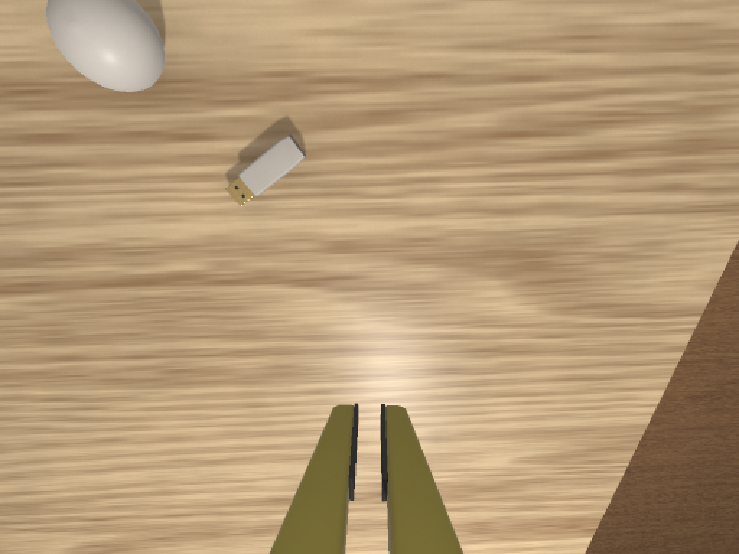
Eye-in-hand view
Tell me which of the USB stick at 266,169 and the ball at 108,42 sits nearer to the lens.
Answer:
the ball
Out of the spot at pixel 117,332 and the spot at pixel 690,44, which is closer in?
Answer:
the spot at pixel 690,44
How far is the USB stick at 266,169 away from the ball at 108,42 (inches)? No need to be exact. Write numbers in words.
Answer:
three inches
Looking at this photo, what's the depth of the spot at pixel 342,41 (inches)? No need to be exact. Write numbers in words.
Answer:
six inches
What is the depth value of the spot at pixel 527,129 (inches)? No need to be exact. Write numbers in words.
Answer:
seven inches
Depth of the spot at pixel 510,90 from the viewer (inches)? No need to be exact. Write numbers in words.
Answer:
six inches
